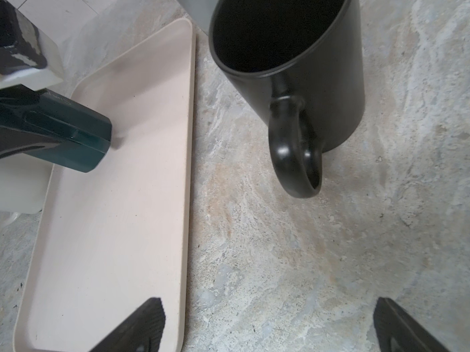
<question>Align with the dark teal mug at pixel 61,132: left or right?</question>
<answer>left</answer>
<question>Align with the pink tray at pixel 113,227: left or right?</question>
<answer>left</answer>
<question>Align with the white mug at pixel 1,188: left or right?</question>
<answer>left</answer>
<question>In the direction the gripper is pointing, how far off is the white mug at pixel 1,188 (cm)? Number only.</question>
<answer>20.7</answer>
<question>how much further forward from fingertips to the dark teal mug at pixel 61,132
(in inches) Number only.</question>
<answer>7.6</answer>
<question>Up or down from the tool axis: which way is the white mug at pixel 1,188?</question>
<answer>down</answer>
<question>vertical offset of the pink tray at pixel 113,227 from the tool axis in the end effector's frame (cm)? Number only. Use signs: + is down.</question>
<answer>8.4</answer>
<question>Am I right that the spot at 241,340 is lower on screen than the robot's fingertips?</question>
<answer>yes</answer>
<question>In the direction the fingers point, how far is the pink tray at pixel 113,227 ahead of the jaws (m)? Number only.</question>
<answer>0.157</answer>
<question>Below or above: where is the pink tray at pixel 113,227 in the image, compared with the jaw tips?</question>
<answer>above</answer>
